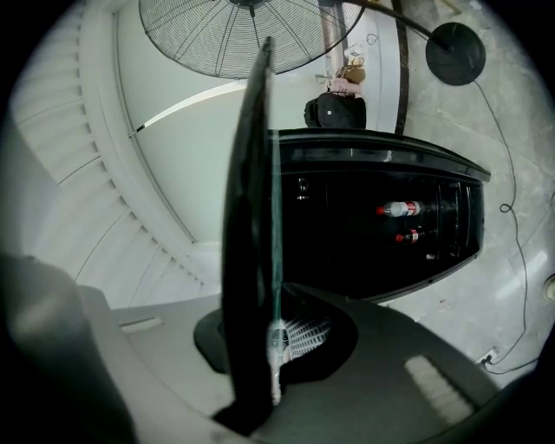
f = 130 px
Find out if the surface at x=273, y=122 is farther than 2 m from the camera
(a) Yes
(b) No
b
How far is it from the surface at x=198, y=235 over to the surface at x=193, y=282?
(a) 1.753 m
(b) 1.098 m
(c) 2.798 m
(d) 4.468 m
b
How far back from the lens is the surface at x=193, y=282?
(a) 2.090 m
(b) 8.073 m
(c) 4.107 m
a
